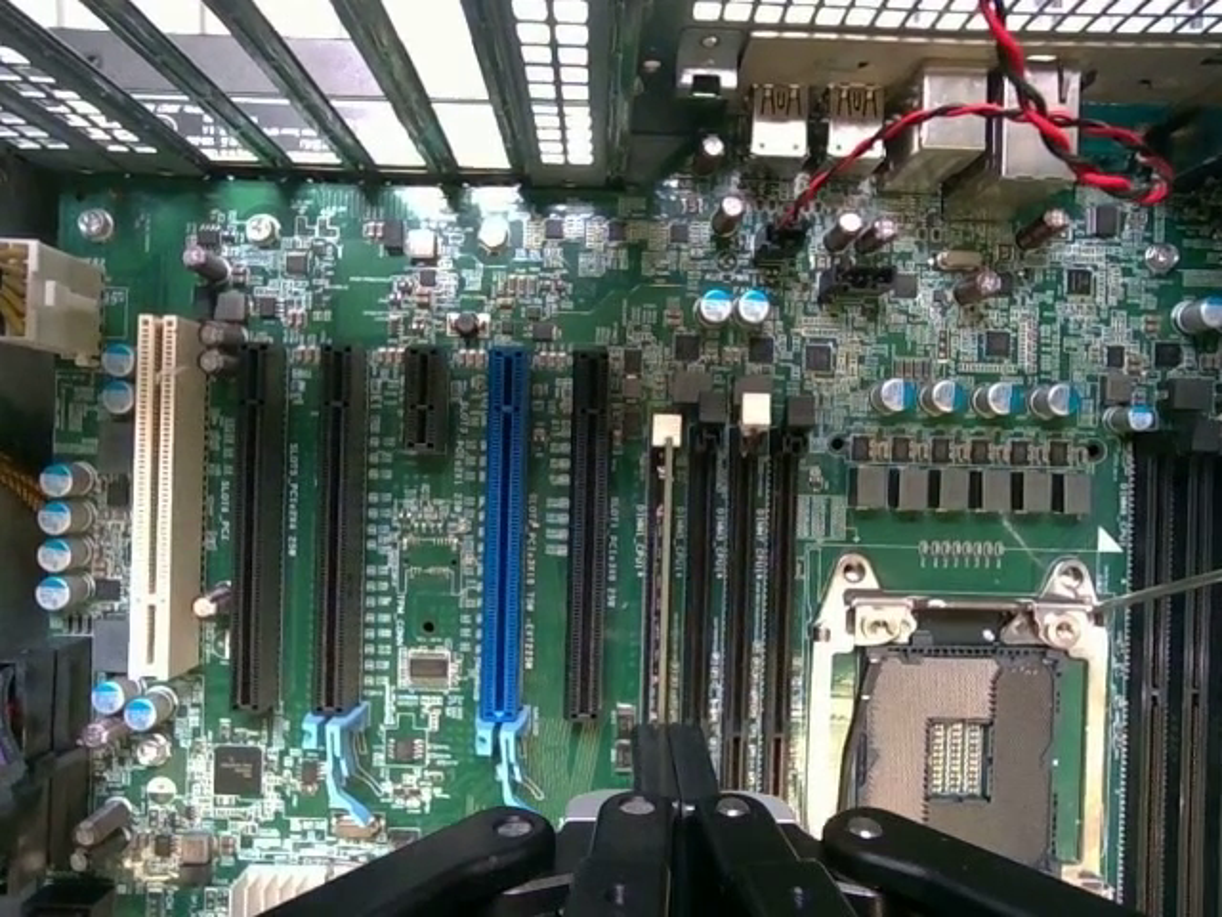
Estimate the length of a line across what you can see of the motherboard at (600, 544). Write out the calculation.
Real span ≈ 26.8 cm
Edges: (56, 546), (1129, 543)
Span in the image = √((1129 − 56)² + (546 − 543)²) = 1073 px
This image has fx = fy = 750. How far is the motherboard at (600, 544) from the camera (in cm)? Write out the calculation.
Depth = focal length × real span ÷ span in the image = 750 × 26.8 ÷ 1073 = 18.7 cm
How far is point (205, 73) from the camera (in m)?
0.14
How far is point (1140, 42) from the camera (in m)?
0.15
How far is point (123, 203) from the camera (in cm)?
18.8
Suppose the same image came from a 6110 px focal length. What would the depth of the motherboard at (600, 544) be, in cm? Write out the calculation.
Depth = focal length × real span ÷ span in the image = 6110 × 26.8 ÷ 1073 = 152.6 cm
